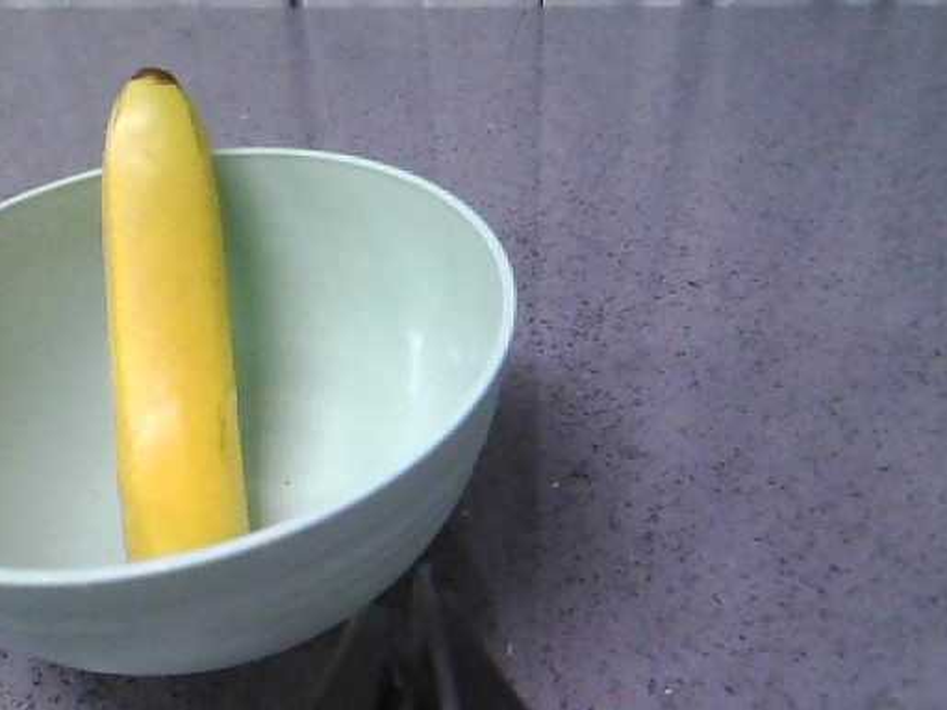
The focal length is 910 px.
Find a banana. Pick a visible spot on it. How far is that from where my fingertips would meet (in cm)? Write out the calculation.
Where the fingertips would meet: at (415, 674), depth ≈ 11.7 cm
Banana: at (182, 486), depth ≈ 27.7 cm
Ahead = object depth - fingertip depth = 27.7 - 11.7 = 16.0 cm
Right of the fingertips ≈ -6.7 cm
Down from the fingertips ≈ -1.3 cm
Total distance = √(ahead² + right² + down²) = √(16.0² + (-6.7)² + (-1.3)²) = 17.4 cm
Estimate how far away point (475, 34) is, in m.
0.665
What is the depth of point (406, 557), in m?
0.243
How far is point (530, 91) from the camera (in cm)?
58.4
